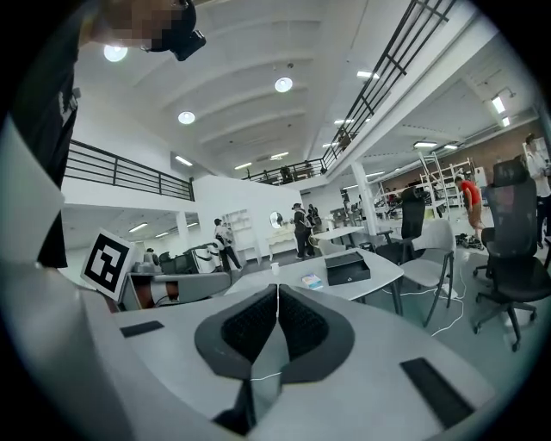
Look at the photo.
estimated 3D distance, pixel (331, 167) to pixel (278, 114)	12.6 feet
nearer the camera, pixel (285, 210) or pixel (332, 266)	Pixel (332, 266)
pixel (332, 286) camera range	2.2 feet
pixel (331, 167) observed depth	16.6 feet
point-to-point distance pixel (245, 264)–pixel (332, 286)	13.4 feet
